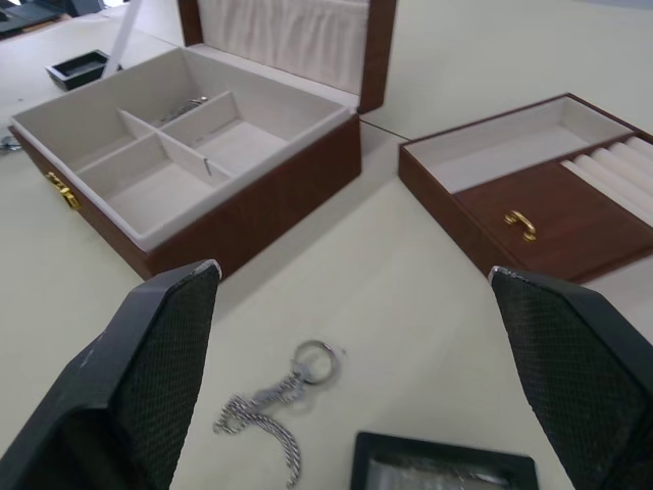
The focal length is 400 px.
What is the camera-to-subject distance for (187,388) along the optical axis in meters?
0.079

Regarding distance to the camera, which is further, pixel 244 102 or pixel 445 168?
pixel 244 102

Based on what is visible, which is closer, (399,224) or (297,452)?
(297,452)

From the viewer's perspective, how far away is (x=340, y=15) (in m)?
0.281

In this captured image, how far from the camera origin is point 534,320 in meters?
0.084

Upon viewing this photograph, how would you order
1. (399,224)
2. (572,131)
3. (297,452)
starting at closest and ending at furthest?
1. (297,452)
2. (399,224)
3. (572,131)

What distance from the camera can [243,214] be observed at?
0.236m

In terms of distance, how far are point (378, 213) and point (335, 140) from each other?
58 millimetres

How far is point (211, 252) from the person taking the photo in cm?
23.0

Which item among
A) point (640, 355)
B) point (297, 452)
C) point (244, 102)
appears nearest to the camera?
point (640, 355)

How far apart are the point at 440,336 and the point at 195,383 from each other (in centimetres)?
15.1

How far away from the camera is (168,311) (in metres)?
0.071

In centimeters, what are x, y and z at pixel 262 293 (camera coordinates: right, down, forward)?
(-3.7, 2.9, 23.7)

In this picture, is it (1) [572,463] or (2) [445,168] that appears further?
(2) [445,168]

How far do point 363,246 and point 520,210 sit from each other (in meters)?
0.095

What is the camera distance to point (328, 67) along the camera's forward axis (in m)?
0.307

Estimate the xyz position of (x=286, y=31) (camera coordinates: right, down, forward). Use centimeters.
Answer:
(-3.1, -17.3, 32.2)

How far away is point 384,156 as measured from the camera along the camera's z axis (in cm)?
32.2

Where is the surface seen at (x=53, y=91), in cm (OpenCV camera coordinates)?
(-33.4, -18.8, 48.7)

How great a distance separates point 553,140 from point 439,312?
18.6 centimetres

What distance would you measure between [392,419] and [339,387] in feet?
0.093

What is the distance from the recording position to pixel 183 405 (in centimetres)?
7.6

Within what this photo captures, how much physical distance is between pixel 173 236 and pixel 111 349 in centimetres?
15.6
